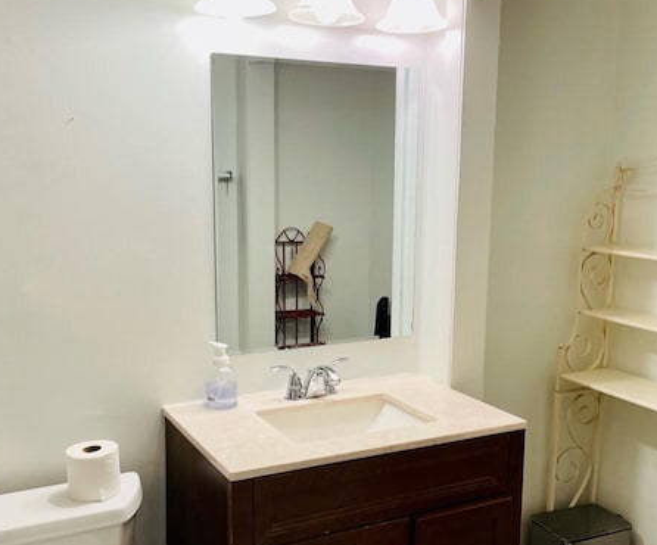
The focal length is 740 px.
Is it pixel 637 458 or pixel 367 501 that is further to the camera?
pixel 637 458

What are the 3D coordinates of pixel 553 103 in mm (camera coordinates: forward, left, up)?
(2499, -736, 552)

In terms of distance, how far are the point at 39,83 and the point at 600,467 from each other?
2267 mm

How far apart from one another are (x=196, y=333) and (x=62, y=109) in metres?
0.66

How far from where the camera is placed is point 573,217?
102 inches

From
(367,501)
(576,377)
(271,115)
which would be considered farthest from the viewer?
(576,377)

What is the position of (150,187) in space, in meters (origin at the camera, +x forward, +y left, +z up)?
(1.88, 0.46, 0.22)

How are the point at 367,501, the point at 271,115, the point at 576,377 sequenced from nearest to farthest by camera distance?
1. the point at 367,501
2. the point at 271,115
3. the point at 576,377

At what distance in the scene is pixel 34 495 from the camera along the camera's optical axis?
1661 millimetres

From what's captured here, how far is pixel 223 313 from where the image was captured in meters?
2.01

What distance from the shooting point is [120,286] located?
1.86m

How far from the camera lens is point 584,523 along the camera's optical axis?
252 cm

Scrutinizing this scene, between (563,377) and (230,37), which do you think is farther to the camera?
(563,377)

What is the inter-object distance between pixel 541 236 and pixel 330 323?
84cm

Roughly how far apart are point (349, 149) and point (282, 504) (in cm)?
106

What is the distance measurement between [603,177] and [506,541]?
135cm

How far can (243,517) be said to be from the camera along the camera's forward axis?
60.4 inches

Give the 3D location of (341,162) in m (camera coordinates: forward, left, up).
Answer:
(2.17, -0.03, 0.32)

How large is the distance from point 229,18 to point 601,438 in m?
1.94

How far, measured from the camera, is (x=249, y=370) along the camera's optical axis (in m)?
2.07

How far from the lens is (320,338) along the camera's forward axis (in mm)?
2169

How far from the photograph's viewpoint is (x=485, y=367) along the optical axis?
2.49 metres

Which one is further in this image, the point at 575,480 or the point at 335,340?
the point at 575,480
